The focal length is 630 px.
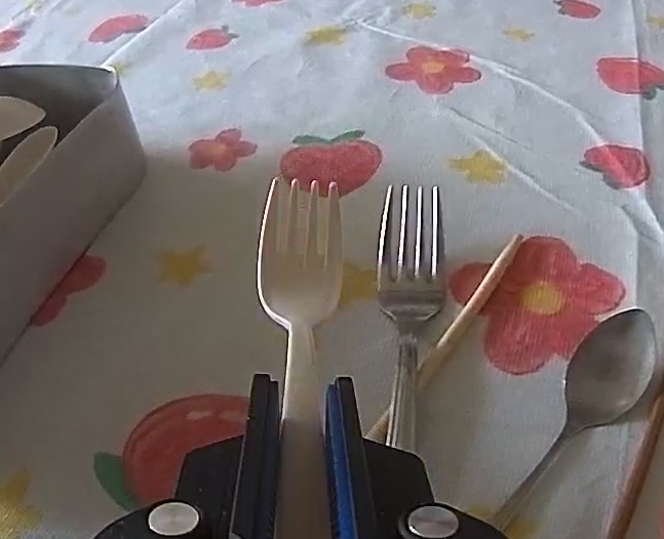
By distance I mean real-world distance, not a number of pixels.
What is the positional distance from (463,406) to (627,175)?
5.95 inches

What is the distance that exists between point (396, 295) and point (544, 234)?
0.236 feet

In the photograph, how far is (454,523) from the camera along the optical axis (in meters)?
0.081

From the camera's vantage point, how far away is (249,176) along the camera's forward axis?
30.5 cm

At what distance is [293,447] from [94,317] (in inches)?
6.45

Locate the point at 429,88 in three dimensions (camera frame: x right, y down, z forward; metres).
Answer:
(0.056, -0.102, 0.345)

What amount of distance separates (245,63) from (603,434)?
30.7 centimetres

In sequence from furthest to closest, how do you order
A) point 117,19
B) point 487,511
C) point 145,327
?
point 117,19 > point 145,327 > point 487,511

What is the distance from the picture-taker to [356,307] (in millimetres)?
242

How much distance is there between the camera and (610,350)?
0.663 feet

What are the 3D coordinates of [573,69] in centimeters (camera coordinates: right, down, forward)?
(14.7, -12.0, 35.1)

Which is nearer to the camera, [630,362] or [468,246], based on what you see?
[630,362]

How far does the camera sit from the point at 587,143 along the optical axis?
298 millimetres

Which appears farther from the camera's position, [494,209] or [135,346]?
[494,209]

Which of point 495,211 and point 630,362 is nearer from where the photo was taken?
point 630,362

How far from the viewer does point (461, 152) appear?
0.302 metres

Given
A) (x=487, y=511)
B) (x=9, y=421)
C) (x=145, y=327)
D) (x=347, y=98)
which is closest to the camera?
(x=487, y=511)

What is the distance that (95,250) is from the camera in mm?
280

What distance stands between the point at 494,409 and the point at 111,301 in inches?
6.29

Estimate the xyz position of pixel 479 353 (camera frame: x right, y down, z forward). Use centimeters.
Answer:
(5.3, 3.0, 22.2)

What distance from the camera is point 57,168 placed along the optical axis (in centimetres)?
24.8

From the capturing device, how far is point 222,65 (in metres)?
0.390

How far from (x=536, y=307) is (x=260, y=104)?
20.0cm
